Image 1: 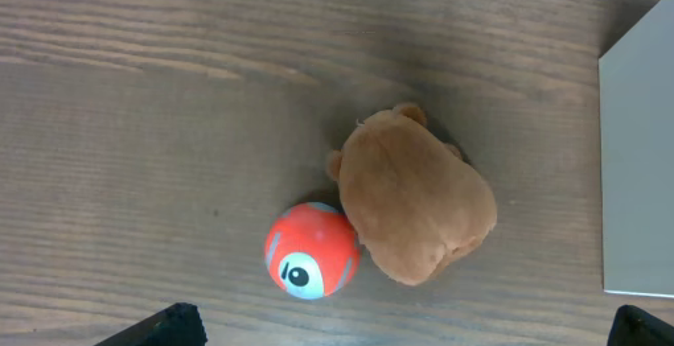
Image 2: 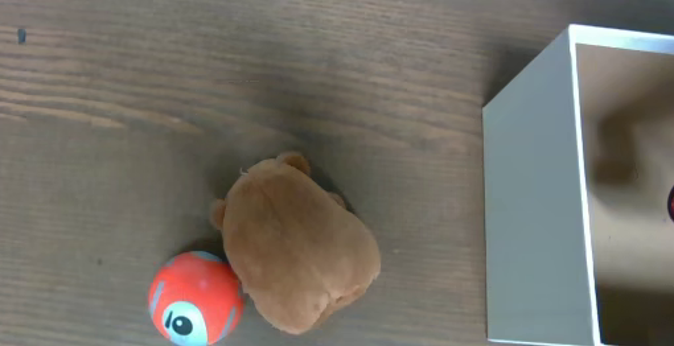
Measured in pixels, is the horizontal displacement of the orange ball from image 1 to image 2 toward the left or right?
left
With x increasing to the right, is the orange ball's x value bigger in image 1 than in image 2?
yes
